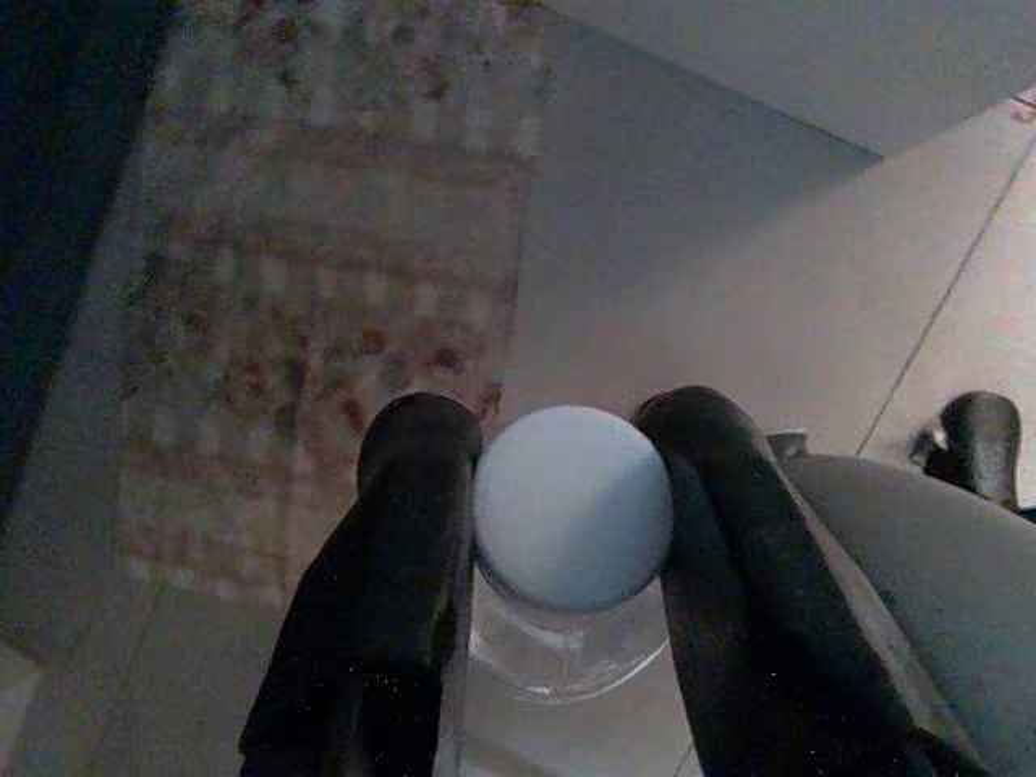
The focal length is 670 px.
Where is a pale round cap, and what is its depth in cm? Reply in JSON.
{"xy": [573, 502], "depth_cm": 8.2}
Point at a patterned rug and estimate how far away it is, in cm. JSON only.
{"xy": [335, 152], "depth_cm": 64.7}
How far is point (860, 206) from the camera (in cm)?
59.9
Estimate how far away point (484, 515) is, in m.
0.082
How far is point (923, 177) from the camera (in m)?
0.593
